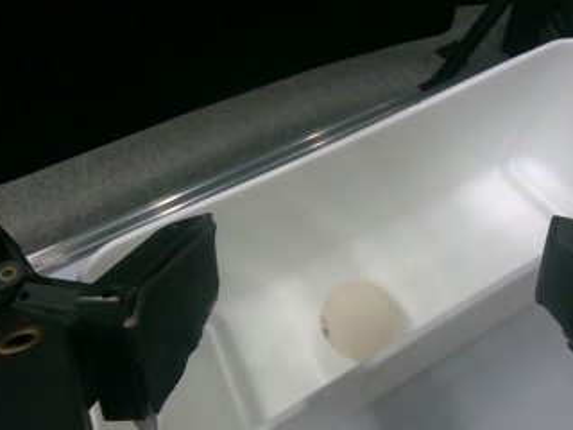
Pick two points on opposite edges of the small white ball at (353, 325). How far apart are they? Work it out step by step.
Actual span ≈ 4.5 cm
Opposite edges: (333, 346), (386, 293)
Span in pixels = sqrt((386 - 333)^2 + (346 - 293)^2) = 75 px
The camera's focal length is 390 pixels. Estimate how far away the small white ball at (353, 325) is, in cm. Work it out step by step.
Distance from the camera = focal length * actual span / span in pixels = 390 * 4.5 / 75 = 23.4 cm
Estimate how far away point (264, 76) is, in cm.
121.7
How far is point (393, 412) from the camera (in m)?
0.203
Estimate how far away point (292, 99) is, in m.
1.269
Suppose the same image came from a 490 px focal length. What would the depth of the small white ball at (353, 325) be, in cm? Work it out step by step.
Distance from the camera = focal length * actual span / span in pixels = 490 * 4.5 / 75 = 29.4 cm
